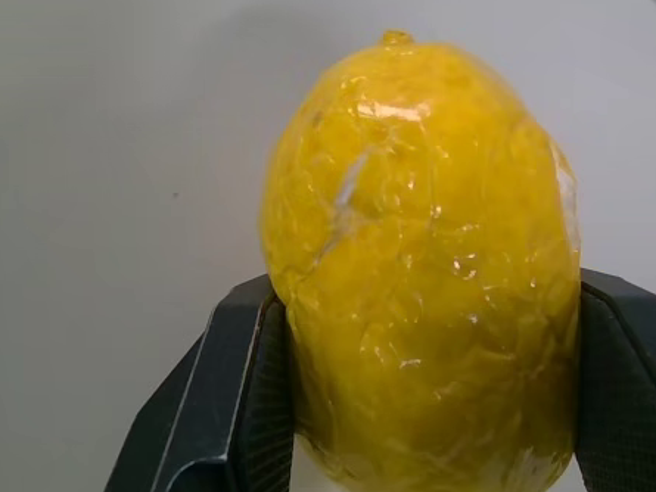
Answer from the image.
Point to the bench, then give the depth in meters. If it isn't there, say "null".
null
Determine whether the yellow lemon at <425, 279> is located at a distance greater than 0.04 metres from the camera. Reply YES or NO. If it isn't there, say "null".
YES.
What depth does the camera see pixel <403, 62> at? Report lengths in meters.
0.080
